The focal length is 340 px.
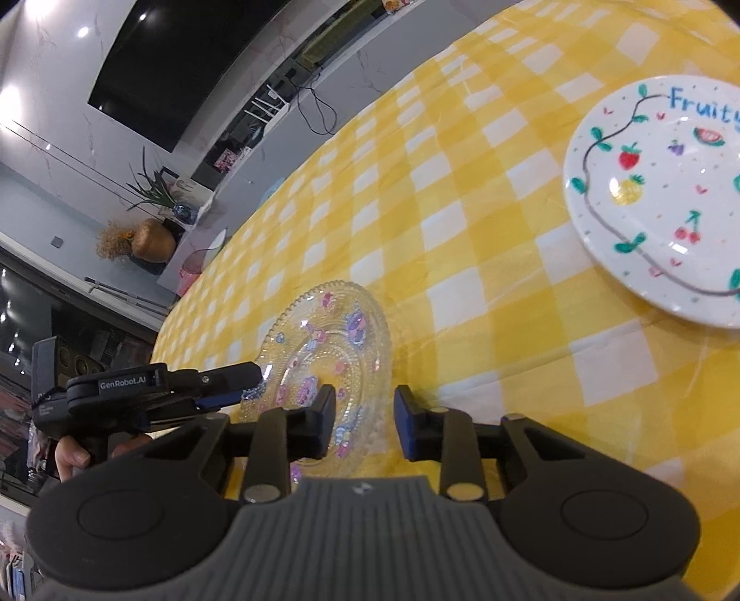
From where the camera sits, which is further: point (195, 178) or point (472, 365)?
point (195, 178)

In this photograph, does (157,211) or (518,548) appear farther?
(157,211)

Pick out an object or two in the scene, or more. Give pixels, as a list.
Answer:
- glass plate (333,342)

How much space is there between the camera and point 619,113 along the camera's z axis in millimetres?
121

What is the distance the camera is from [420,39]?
109.9 cm

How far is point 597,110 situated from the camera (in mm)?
130

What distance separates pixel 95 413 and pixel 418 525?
0.22 meters

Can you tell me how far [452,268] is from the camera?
18.0 centimetres

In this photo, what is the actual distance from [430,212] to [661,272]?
14.7 cm

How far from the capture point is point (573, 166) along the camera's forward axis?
0.13m

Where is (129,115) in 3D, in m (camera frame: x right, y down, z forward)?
(-1.317, -1.090, 1.366)

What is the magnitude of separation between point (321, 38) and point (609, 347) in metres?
1.80

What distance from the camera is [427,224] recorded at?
21.0 centimetres

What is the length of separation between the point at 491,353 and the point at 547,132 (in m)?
0.14

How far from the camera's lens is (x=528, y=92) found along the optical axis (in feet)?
0.62

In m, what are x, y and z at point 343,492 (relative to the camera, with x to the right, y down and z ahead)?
(-0.004, 0.033, 0.056)

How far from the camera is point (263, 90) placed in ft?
4.80

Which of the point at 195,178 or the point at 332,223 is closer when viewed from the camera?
the point at 332,223
